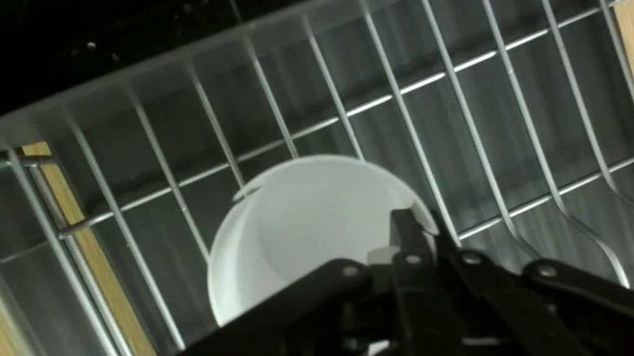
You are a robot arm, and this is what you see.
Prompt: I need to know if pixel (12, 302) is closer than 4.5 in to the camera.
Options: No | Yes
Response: No

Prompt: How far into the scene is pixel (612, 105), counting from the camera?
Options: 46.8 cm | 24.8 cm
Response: 24.8 cm

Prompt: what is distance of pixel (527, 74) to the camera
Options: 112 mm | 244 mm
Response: 244 mm

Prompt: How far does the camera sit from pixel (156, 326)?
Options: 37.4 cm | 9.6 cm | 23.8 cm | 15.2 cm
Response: 23.8 cm

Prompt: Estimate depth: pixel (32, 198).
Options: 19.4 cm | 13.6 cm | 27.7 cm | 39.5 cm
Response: 19.4 cm

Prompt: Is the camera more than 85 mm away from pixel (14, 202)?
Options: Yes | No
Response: Yes

